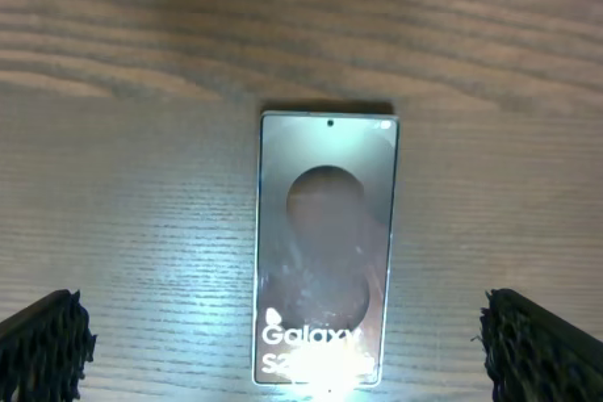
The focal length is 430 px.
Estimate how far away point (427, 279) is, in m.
0.260
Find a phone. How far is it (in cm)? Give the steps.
Position in the image: (327, 151)
Edges: (257, 246), (389, 251)
Apparent span = √((389 - 257)² + (251 - 246)²) = 132 px
Physical span ≈ 7.6 cm
Depth = focal length × physical span / apparent span = 430 × 7.6 / 132 = 24.8 cm
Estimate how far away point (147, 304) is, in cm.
24.9
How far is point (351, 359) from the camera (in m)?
0.254
